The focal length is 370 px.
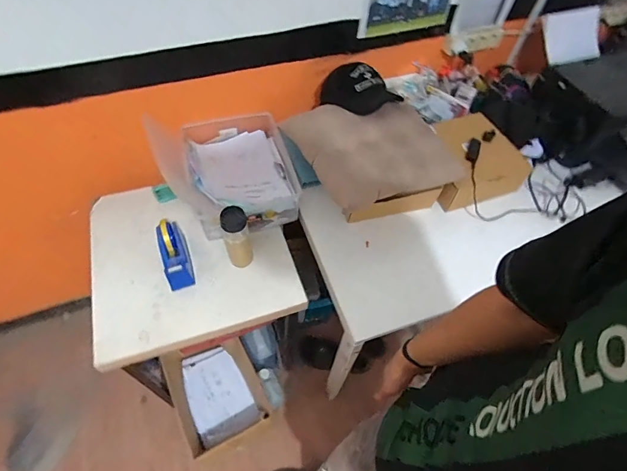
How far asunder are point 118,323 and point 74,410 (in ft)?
2.433

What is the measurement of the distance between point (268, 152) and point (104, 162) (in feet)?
2.033

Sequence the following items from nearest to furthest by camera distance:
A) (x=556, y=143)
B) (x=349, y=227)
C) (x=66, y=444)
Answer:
(x=349, y=227), (x=556, y=143), (x=66, y=444)

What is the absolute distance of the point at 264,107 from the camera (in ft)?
4.181

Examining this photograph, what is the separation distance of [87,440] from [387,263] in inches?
47.57

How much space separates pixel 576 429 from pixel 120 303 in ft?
2.997

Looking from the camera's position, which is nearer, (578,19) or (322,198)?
(322,198)

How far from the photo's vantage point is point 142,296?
2.990ft

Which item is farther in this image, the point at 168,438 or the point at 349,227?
the point at 168,438

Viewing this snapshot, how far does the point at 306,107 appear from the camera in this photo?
4.136 feet

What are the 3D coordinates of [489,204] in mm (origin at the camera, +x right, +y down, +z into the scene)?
(497, -88, 1063)

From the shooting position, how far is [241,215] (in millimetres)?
859

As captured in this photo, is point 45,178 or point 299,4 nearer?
point 299,4

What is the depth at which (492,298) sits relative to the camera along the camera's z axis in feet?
1.505

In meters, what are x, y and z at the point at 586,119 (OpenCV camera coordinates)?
(0.786, -0.335, 1.082)

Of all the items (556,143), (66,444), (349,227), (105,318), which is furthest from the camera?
(66,444)

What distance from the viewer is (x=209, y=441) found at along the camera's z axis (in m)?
1.221

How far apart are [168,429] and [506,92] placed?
65.44 inches

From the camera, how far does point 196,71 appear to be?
1065 mm

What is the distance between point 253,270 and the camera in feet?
3.204

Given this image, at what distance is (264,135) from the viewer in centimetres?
117.3

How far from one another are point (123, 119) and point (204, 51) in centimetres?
45.0

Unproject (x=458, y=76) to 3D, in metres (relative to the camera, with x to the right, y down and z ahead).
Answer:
(0.484, -0.531, 1.253)
